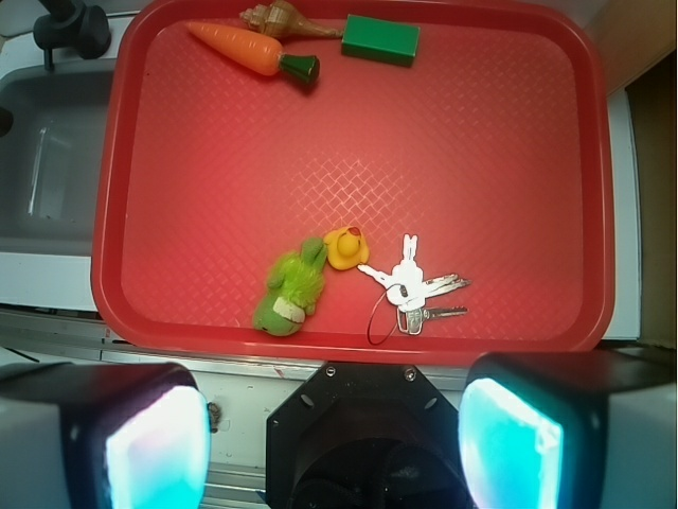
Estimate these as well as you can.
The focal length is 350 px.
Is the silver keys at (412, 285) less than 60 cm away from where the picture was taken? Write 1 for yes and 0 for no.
1
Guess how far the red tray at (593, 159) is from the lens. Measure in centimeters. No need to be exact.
27
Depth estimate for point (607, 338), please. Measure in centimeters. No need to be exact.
27
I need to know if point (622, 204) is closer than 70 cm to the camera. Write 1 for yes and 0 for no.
1
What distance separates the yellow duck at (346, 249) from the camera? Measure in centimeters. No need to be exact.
25
